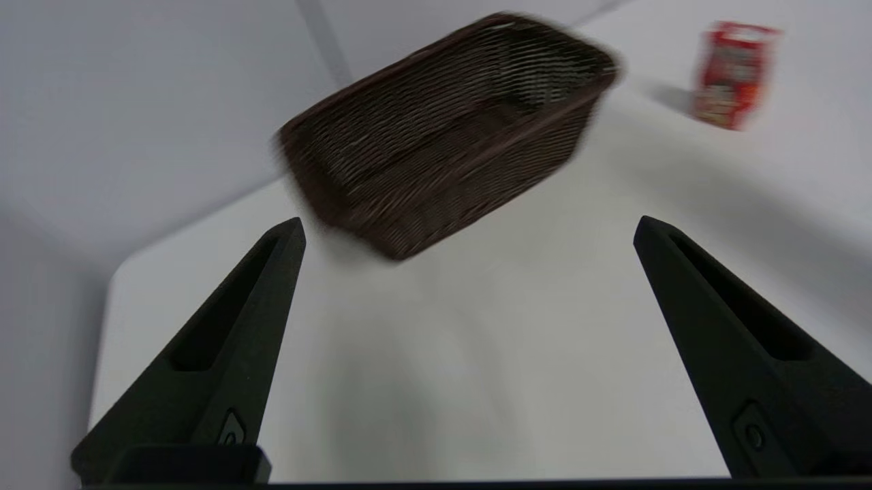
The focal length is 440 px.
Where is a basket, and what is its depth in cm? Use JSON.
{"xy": [443, 136], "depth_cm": 52.7}
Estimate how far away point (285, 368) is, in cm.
38.4
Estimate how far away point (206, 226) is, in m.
0.561
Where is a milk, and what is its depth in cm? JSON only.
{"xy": [732, 75], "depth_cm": 39.3}
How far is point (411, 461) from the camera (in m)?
0.303
